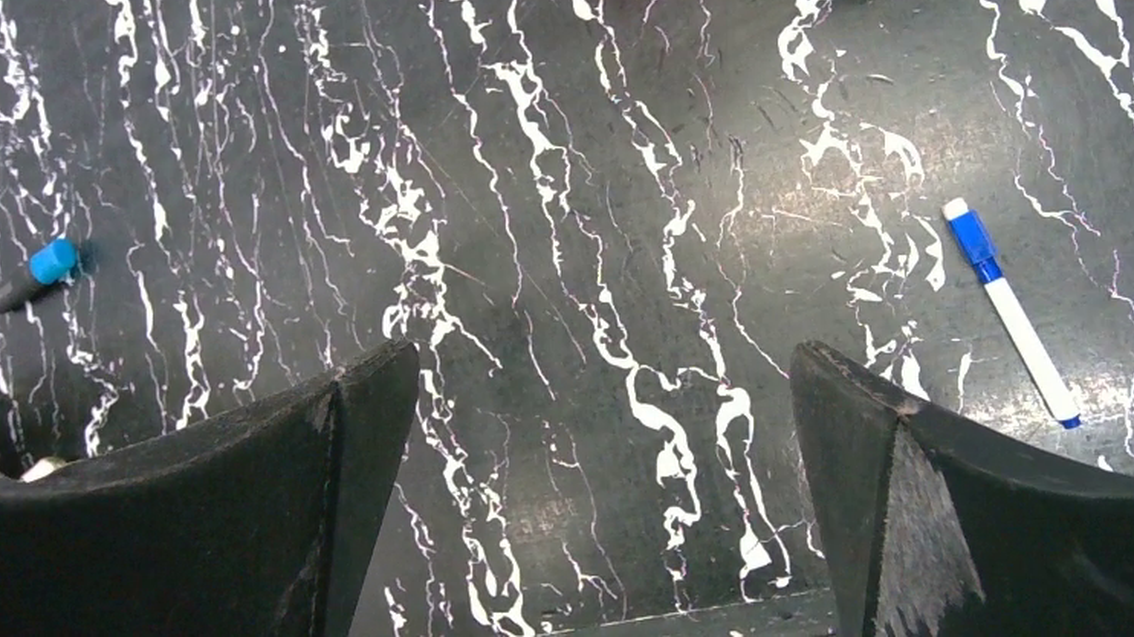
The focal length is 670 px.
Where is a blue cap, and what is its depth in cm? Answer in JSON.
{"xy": [51, 263], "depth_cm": 52.0}
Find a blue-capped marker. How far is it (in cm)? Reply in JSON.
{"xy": [965, 223], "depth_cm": 29.4}
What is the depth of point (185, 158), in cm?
48.9
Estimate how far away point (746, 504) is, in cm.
34.4
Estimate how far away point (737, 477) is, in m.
0.345
